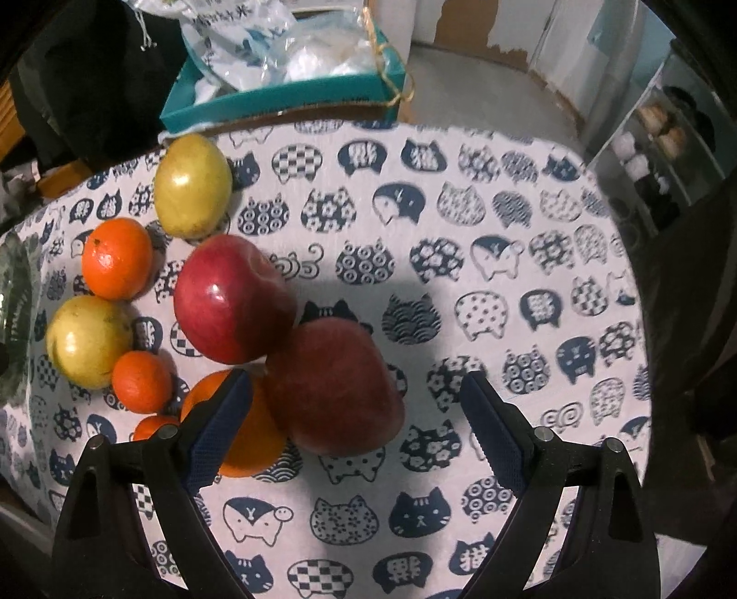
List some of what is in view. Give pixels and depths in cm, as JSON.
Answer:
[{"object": "orange", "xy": [249, 438], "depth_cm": 11.6}]

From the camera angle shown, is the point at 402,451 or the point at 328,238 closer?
the point at 402,451

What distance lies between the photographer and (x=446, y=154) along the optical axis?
0.210 meters

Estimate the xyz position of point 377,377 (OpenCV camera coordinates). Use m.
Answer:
(0.009, 0.034, 0.120)

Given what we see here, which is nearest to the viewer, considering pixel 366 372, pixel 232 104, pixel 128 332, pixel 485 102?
pixel 366 372

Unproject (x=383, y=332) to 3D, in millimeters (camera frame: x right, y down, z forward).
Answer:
(18, 23, 188)

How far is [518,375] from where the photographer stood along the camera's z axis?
17.2 centimetres

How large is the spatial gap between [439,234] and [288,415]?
0.530 ft

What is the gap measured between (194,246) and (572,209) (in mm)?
331

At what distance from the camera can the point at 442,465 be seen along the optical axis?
156 mm

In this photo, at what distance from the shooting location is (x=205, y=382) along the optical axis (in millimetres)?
128

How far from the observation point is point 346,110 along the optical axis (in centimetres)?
34.2

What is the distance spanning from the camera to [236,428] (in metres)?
0.094

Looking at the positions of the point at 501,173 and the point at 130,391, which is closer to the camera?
the point at 130,391

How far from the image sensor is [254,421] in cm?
12.1

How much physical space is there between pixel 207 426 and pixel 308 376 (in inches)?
2.02

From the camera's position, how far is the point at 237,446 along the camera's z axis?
11.3 centimetres

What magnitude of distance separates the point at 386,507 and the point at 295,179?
0.246 metres
